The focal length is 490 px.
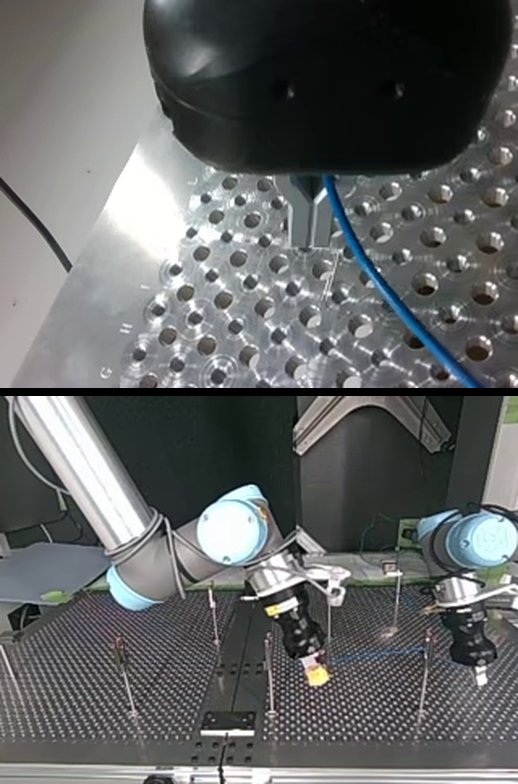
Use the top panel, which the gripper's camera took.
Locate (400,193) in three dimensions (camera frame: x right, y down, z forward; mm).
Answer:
(60, 0, 207)

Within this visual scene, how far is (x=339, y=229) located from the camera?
0.21 meters

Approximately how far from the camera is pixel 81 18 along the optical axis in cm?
196.2

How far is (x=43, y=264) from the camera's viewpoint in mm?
1265

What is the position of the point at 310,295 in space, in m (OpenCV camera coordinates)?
(0.021, 0.041, 0.197)

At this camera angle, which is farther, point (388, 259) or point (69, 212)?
point (69, 212)

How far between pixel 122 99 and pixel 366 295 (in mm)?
1496

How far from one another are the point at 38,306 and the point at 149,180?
107.5 centimetres

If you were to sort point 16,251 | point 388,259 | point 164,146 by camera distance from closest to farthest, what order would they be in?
1. point 388,259
2. point 164,146
3. point 16,251

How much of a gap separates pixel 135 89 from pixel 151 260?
1.42 meters

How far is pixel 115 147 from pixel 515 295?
4.543ft

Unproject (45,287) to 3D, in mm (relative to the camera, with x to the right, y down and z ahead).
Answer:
(-521, 228, 1219)

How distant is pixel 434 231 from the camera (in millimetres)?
193

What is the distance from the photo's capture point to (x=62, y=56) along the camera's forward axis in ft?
6.08

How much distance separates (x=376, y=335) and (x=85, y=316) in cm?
13.7

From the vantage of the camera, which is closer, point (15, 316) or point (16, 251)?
point (15, 316)

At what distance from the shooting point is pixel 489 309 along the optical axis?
16.8 cm

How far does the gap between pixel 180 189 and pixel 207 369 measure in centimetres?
9.7

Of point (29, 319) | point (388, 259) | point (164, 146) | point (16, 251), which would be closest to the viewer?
point (388, 259)

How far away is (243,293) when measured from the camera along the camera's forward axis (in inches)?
8.24

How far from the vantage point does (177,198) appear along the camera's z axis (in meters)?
0.26

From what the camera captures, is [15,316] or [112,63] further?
[112,63]

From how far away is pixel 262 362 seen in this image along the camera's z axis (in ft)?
0.62
